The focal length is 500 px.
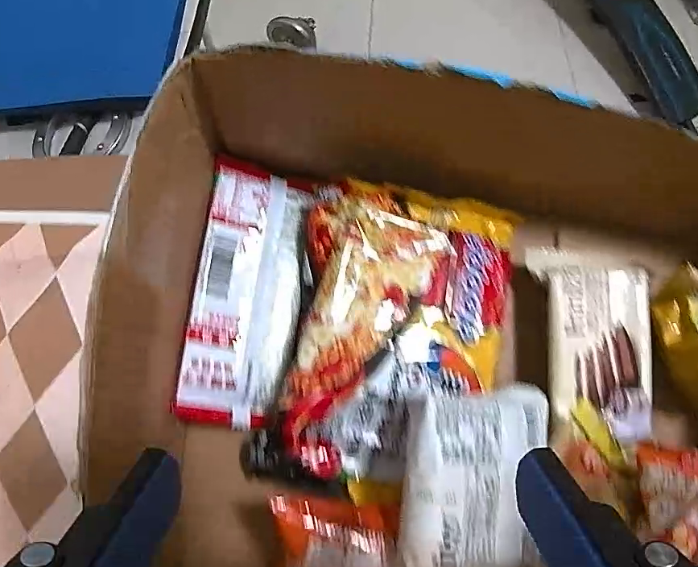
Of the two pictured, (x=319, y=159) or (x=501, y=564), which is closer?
(x=501, y=564)

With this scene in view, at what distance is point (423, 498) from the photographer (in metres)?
0.171

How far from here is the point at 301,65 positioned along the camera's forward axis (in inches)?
7.16

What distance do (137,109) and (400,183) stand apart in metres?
0.509

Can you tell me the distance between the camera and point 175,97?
185mm

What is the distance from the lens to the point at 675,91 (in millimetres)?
1165

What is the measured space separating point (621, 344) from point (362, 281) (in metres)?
0.140

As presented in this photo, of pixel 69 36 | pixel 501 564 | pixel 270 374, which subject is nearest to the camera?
pixel 501 564

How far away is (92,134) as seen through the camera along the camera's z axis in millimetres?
612

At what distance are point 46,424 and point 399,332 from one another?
20.7 cm

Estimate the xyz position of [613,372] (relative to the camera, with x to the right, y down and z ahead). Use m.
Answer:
(0.137, 0.044, 0.226)

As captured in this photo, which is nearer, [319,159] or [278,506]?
[278,506]

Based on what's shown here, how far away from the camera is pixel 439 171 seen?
0.813ft

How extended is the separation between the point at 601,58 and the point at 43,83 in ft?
4.918

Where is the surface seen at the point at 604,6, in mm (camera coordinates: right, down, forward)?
(761, -846, 1172)

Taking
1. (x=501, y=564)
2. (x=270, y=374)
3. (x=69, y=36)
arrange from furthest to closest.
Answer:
(x=69, y=36) > (x=270, y=374) > (x=501, y=564)

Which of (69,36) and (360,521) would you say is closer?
(360,521)

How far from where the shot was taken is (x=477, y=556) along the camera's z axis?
167 millimetres

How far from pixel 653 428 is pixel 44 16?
85.2 centimetres

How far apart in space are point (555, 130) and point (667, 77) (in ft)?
4.620

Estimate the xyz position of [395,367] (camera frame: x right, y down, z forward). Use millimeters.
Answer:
(20, 37, 214)

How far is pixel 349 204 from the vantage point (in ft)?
0.771

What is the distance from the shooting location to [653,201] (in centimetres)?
24.0
